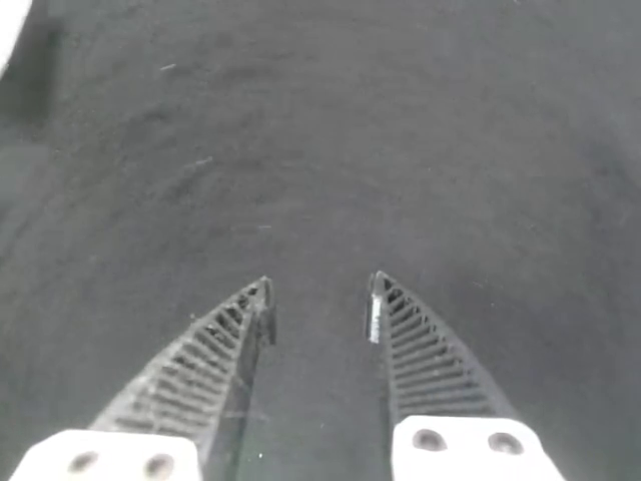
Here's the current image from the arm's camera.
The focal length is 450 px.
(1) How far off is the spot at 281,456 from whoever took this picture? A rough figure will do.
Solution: about 7in
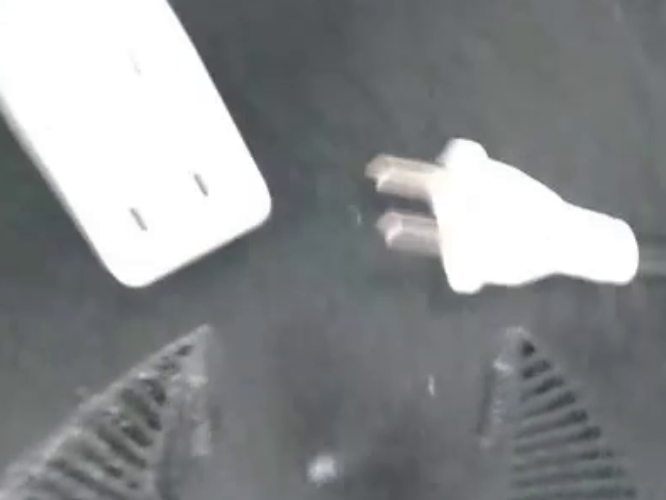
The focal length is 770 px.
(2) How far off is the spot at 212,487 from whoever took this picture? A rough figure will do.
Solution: about 6in
